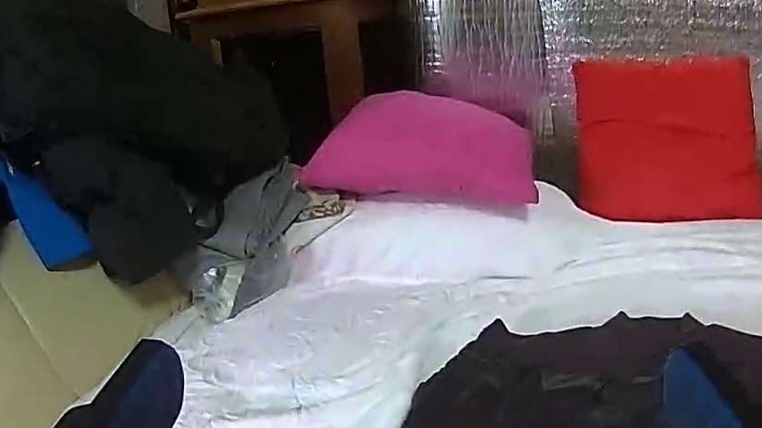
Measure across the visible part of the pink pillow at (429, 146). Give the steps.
Real size ≈ 35.8 cm
Opposite edges: (327, 137), (530, 155)
Size in pixels = √((530 - 327)² + (155 - 137)²) = 204 px
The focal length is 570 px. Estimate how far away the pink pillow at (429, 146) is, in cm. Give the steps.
Depth = focal length × real size / size in pixels = 570 × 35.8 / 204 = 100.0 cm
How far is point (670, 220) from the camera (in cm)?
103.2
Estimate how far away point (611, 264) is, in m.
0.861
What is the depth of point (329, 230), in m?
0.984
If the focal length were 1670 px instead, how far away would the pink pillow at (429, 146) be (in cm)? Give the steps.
Depth = focal length × real size / size in pixels = 1670 × 35.8 / 204 = 293.1 cm
